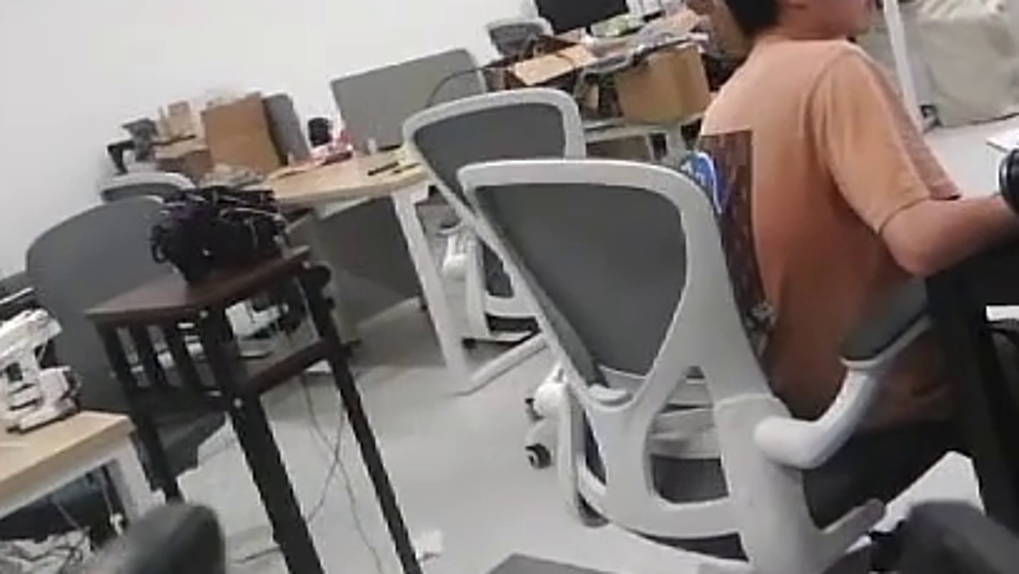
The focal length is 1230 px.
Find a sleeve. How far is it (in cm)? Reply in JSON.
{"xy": [875, 154], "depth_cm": 154.5}
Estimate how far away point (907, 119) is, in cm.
157.5
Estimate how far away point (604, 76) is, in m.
3.556
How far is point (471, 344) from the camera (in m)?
4.137
